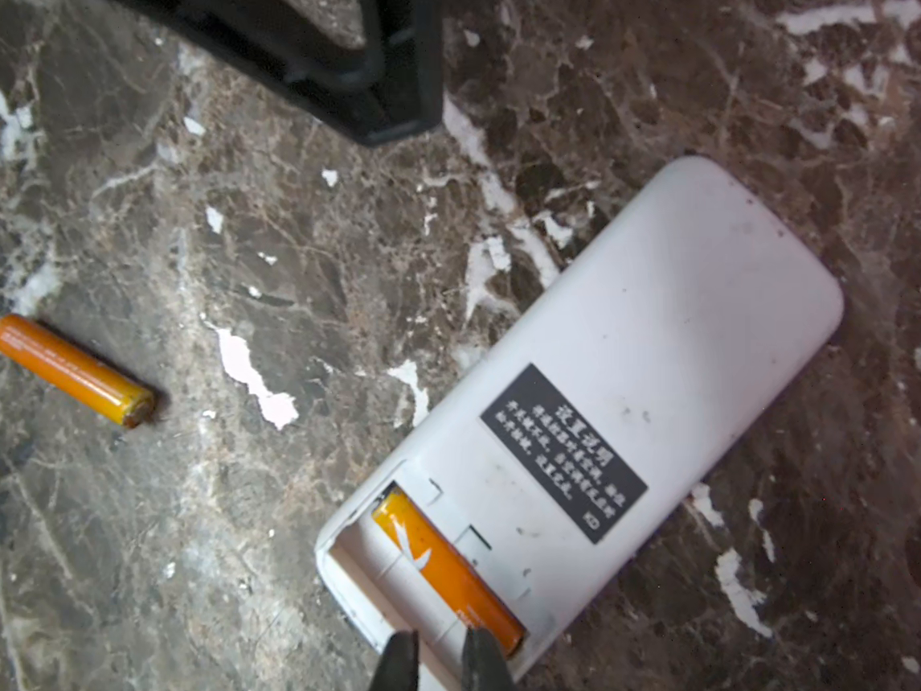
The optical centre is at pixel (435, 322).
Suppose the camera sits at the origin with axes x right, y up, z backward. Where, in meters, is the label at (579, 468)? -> [0.033, -0.025, -0.123]
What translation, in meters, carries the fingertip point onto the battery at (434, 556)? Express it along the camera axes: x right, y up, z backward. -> [0.001, 0.007, -0.029]
